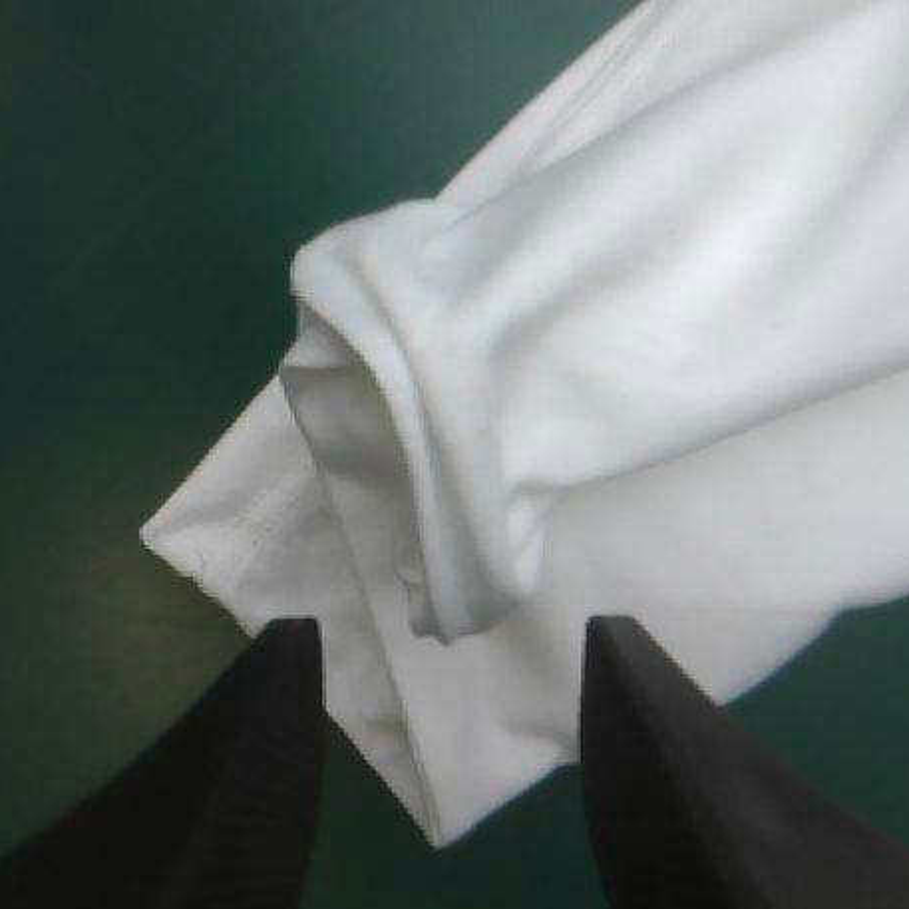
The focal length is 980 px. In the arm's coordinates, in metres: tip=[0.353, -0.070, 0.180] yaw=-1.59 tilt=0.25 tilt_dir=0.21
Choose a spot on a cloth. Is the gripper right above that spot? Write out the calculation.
Cloth: at (721, 363)
Going straight down, the gripper lands at: (481, 515)
Gap right in the picture ≈ 0.045 m
Gap up in the picture ≈ 0.035 m
Picture right, in the arm's axes = (cos(yaw), sin(yaw)) = (cos(-1.59), sin(-1.59)) = (-0.019, -1.000)
Picture up, in the arm's axes = (-sin(yaw), cos(yaw)) = (1.000, -0.019)
Move = gap right × picture right + gap up × picture up = 0.045 × (-0.019, -1.000) + 0.035 × (1.000, -0.019) = (0.034, -0.046) m
Target = tip + move = (0.353, -0.070) + (0.034, -0.046) = (0.387, -0.116) m
Length of the move = √(0.034² + (-0.046)²) = 0.057 m
Lined up (within 0.02 m)? 0.057 ≥ 0.02, so no
